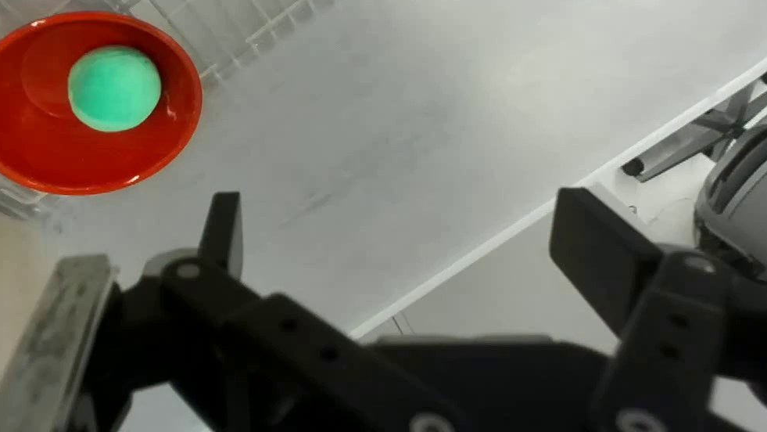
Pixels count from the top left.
Input: Relative to the red bowl at 40,138, how far left/right, up/down and forward/back is the green toy at 114,89, using the camera's directions? (in cm)
Output: 6.8 to the right, then 3.3 up, then 3.6 back
Input: Does the green toy have a width below 3 cm? Reply YES or NO.
Output: NO.
